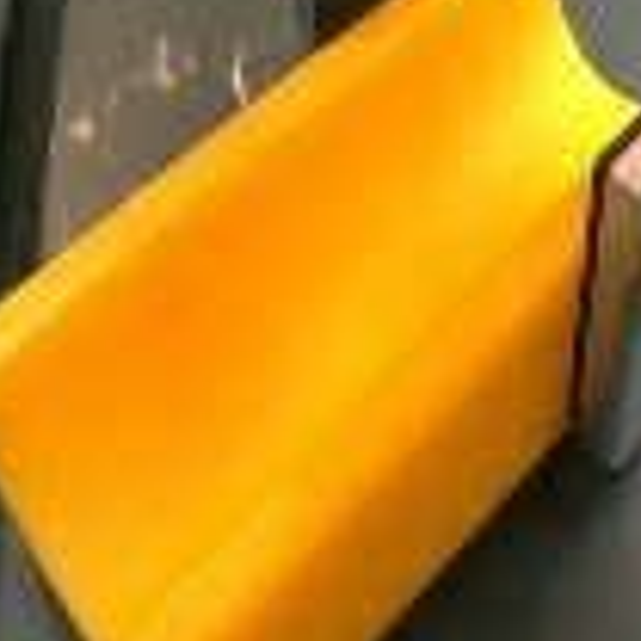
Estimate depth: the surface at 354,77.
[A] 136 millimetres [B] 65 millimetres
A
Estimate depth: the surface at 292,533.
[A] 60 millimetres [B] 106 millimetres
B
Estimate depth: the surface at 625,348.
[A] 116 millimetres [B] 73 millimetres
A
